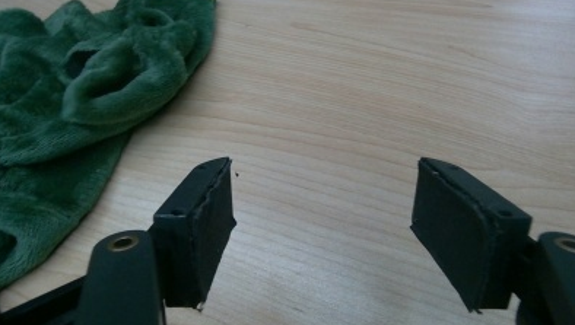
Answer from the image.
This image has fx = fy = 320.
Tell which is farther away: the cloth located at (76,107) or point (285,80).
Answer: point (285,80)
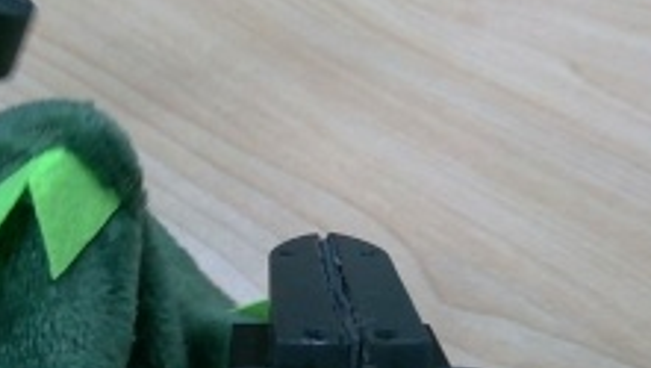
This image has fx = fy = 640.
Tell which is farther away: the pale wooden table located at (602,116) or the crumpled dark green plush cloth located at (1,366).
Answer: pale wooden table
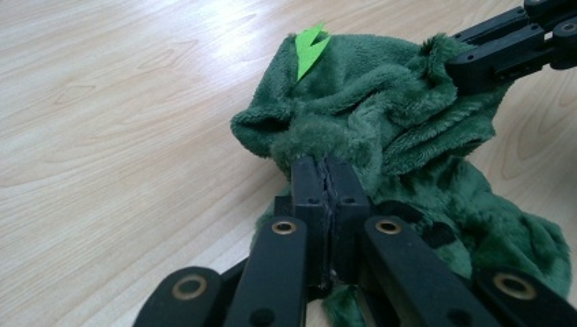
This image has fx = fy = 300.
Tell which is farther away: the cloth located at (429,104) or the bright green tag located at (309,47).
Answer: bright green tag
